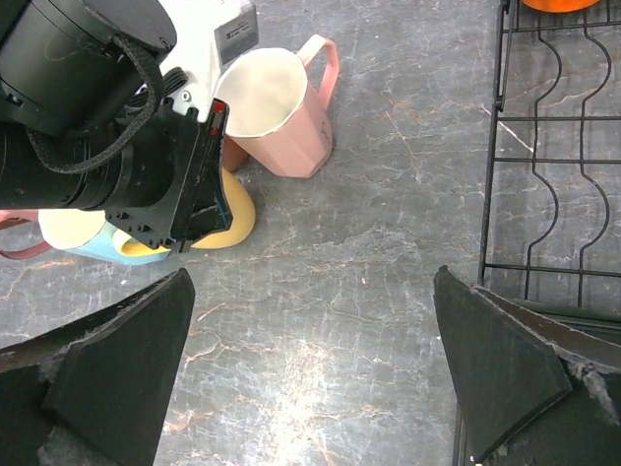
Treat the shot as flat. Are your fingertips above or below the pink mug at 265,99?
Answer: below
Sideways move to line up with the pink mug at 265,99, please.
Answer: 4.3 cm to the left
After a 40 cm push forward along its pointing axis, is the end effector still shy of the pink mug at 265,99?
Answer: no
